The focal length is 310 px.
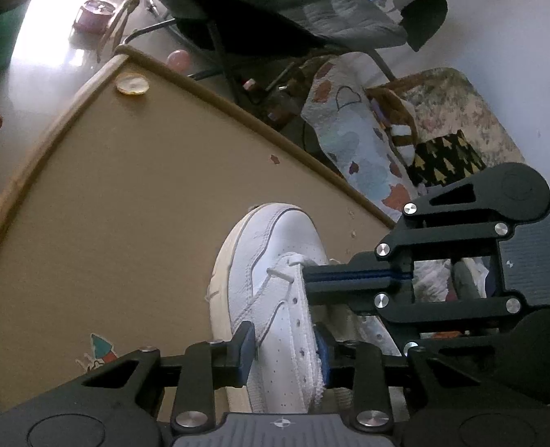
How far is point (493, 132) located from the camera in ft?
3.849

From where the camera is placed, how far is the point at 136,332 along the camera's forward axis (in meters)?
0.154

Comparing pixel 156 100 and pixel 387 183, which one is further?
pixel 387 183

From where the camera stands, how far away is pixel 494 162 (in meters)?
1.139

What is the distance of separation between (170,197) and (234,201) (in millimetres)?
61

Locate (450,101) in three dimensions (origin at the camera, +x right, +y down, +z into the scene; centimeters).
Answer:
(88.1, -64.9, 130.4)

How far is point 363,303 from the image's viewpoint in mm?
159

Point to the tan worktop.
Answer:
(123, 218)

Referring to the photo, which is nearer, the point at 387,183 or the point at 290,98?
the point at 387,183

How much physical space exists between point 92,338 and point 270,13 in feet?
2.700

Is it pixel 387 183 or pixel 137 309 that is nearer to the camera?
pixel 137 309

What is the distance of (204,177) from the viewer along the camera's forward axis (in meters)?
0.257

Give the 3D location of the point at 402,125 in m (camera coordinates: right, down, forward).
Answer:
(0.529, -0.423, 1.176)

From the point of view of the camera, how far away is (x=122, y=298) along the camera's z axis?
159mm

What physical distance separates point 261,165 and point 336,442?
29.5 cm

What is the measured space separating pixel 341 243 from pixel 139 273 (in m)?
0.240

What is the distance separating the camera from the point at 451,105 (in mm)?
1296

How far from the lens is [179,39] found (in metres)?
1.228
